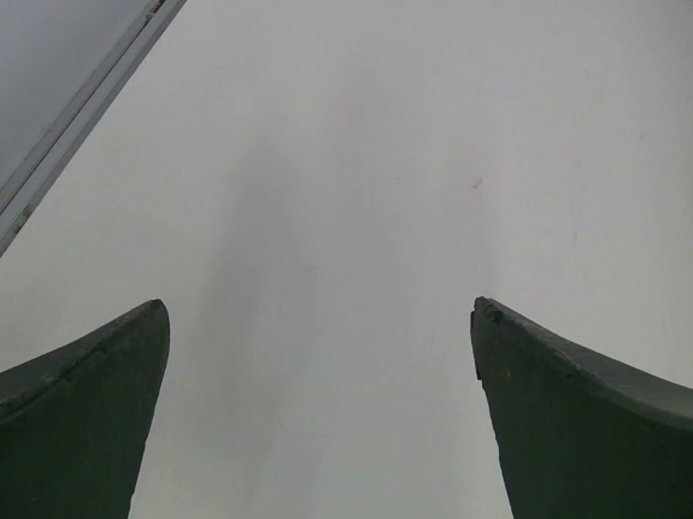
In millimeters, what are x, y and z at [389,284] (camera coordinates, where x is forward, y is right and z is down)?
(282, 23, 14)

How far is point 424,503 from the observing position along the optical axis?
22.2 cm

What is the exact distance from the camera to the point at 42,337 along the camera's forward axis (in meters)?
0.256

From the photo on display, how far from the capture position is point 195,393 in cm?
24.5

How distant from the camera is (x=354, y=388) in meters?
0.249

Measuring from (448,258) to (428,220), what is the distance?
1.09 inches

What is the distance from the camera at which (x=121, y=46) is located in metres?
0.416

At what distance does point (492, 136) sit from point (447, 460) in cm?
21.1

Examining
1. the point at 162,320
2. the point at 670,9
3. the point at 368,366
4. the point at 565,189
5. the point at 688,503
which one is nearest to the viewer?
the point at 688,503

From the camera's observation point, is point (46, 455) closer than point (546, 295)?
Yes

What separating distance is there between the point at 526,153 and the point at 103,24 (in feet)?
1.109

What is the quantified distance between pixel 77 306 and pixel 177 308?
0.175 feet

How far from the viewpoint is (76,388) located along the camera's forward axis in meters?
0.090

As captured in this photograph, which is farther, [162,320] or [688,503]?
[162,320]

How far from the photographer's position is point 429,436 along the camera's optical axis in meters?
0.238

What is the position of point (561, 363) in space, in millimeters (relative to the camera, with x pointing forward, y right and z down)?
(99, 40, 19)

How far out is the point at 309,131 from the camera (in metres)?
0.345

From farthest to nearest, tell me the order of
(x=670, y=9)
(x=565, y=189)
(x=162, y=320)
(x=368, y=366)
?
1. (x=670, y=9)
2. (x=565, y=189)
3. (x=368, y=366)
4. (x=162, y=320)

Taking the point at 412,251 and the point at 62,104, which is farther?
the point at 62,104

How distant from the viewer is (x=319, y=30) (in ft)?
1.329

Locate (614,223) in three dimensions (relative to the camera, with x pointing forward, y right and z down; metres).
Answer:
(0.308, 0.156, -0.021)

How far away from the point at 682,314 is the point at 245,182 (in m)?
0.254

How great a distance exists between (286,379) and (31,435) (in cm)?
17.9
